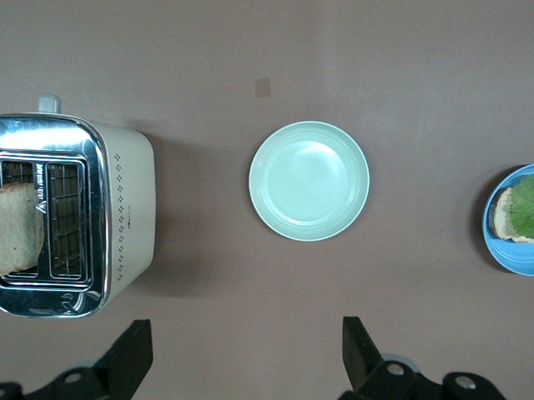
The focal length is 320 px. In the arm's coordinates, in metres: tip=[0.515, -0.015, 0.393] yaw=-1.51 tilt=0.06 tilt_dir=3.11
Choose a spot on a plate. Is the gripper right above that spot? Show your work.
Plate: at (309, 178)
Spot straight below the gripper: (264, 207)
Error right in the picture ≈ 0.075 m
Error up in the picture ≈ 0.047 m
Picture right, in the arm's axes = (cos(yaw), sin(yaw)) = (cos(-1.51), sin(-1.51)) = (0.061, -0.998)
Picture up, in the arm's axes = (-sin(yaw), cos(yaw)) = (0.998, 0.061)
Move = error right · picture right + error up · picture up = 0.075 · (0.061, -0.998) + 0.047 · (0.998, 0.061) = (0.051, -0.072) m
Goal = tip + move = (0.515, -0.015) + (0.051, -0.072) = (0.566, -0.087) m
Length of the move = √(0.051² + (-0.072)²) = 0.088 m
Lined up (within 0.02 m)? 0.088 ≥ 0.02, so no
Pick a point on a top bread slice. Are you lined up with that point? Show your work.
Top bread slice: at (21, 220)
Spot straight below the gripper: (264, 207)
Error right in the picture ≈ -0.279 m
Error up in the picture ≈ 0.017 m (measured parallel to the ground, though from here the point appears below the landing spot)
Picture right, in the arm's axes = (cos(yaw), sin(yaw)) = (cos(-1.51), sin(-1.51)) = (0.061, -0.998)
Picture up, in the arm's axes = (-sin(yaw), cos(yaw)) = (0.998, 0.061)
Move = error right · picture right + error up · picture up = -0.279 · (0.061, -0.998) + 0.017 · (0.998, 0.061) = (0.000, 0.279) m
Goal = tip + move = (0.515, -0.015) + (0.000, 0.279) = (0.515, 0.264) m
Length of the move = √(0.000² + 0.279²) = 0.279 m
Lined up (within 0.02 m)? 0.279 ≥ 0.02, so no
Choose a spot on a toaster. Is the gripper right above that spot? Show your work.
Toaster: at (89, 170)
Spot straight below the gripper: (264, 207)
Error right in the picture ≈ -0.197 m
Error up in the picture ≈ 0.073 m
Picture right, in the arm's axes = (cos(yaw), sin(yaw)) = (cos(-1.51), sin(-1.51)) = (0.061, -0.998)
Picture up, in the arm's axes = (-sin(yaw), cos(yaw)) = (0.998, 0.061)
Move = error right · picture right + error up · picture up = -0.197 · (0.061, -0.998) + 0.073 · (0.998, 0.061) = (0.061, 0.201) m
Goal = tip + move = (0.515, -0.015) + (0.061, 0.201) = (0.576, 0.186) m
Length of the move = √(0.061² + 0.201²) = 0.210 m
Lined up (within 0.02 m)? 0.210 ≥ 0.02, so no
